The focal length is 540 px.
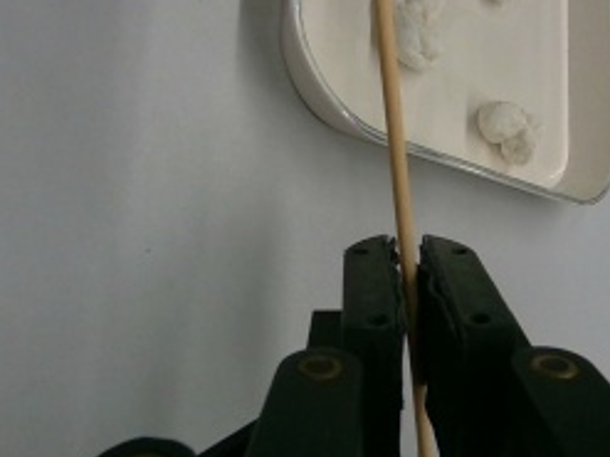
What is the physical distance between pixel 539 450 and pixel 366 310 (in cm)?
2.8

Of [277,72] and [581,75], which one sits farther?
[581,75]

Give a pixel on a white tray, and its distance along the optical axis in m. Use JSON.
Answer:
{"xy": [591, 97], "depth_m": 0.210}

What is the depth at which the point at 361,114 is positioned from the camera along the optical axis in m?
0.15

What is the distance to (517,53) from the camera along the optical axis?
0.653 feet

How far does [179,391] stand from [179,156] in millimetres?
52

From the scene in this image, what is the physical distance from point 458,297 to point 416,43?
0.338 ft

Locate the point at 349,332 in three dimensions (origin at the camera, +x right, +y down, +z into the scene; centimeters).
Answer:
(0.6, 1.3, 6.8)

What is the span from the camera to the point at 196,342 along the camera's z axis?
123 mm

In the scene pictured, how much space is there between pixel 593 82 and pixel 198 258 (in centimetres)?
17.8

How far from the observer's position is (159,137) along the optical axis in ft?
0.41

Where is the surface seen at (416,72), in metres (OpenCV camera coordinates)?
(0.035, -0.049, 0.167)

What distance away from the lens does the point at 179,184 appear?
0.12 meters

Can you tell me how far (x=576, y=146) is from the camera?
209 millimetres

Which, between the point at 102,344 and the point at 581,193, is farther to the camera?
the point at 581,193

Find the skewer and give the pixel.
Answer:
(391, 97)

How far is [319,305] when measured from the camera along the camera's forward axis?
0.463ft

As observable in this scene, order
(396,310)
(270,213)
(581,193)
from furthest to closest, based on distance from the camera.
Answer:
1. (581,193)
2. (270,213)
3. (396,310)

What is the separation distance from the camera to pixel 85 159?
115 millimetres
